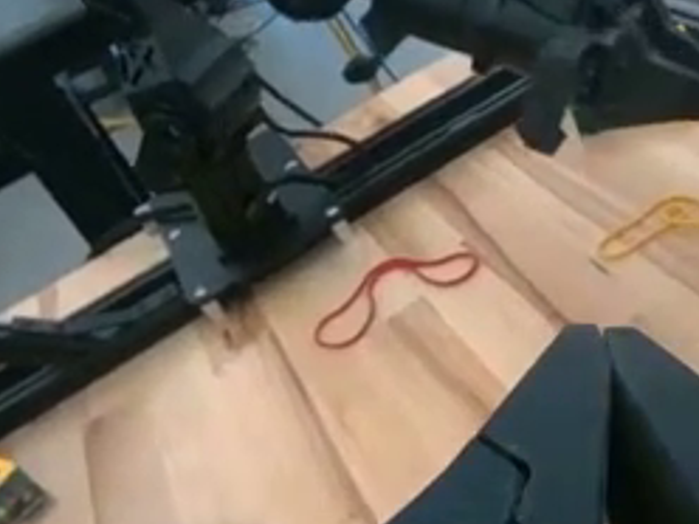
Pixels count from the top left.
For the surface at (164, 454) versus the surface at (350, 187), the deeper object is the surface at (350, 187).
Along the camera's viewing axis, the surface at (71, 381) is 27.2 inches out.
Comparing the surface at (582, 204) and the surface at (367, 192), the more distant object is the surface at (367, 192).
Measured in 3D, the distance from the surface at (367, 192) to the surface at (350, 187) is 0.8 inches.
Between the surface at (71, 381) and the surface at (635, 43), the distance is 18.0 inches.
In the real scene, the surface at (164, 454) and the surface at (582, 204) are separated by 12.0 inches, point to point.
From the lens, the surface at (610, 119) is about 18.6 inches away.
